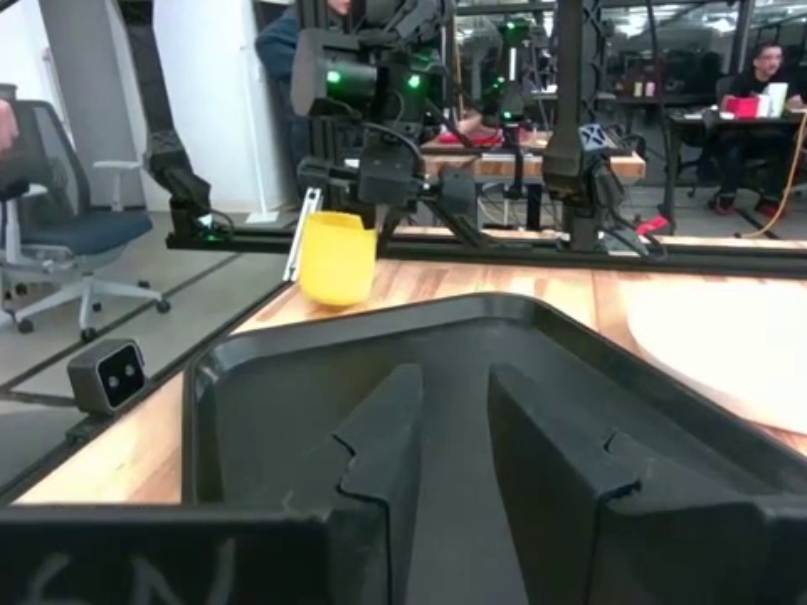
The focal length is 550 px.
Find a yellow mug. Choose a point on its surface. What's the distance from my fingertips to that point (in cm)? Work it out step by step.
Where the fingertips would meet: at (469, 395), depth ≈ 10.9 cm
Yellow mug: at (337, 259), depth ≈ 59.3 cm
Forward = object depth − fingertip depth = 59.3 − 10.9 = 48.4 cm
Right of the fingertips ≈ -9.6 cm
Down from the fingertips ≈ -6.5 cm
Total distance = √(forward² + right² + down²) = √(48.4² + (-9.6)² + (-6.5)²) = 49.8 cm
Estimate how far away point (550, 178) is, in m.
0.69
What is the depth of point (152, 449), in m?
0.39
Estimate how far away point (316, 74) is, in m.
0.48
